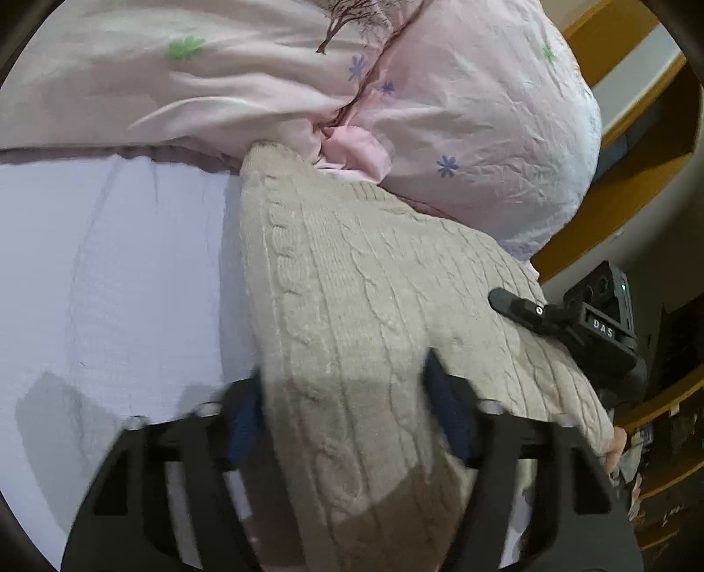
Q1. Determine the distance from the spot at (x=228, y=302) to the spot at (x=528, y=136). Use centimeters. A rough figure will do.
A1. It comes to 31 centimetres.

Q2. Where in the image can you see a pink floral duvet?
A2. (x=396, y=88)

